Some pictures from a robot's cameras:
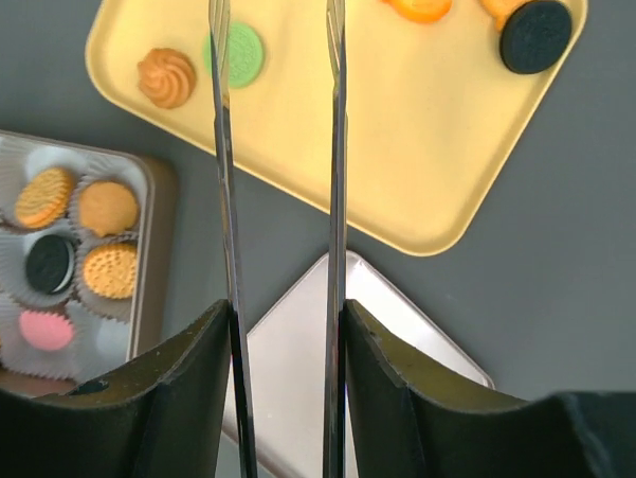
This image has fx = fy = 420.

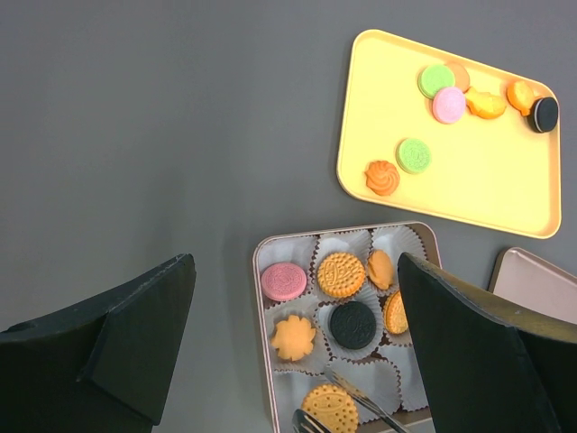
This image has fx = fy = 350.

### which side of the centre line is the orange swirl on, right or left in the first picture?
left

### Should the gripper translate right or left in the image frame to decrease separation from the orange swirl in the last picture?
right

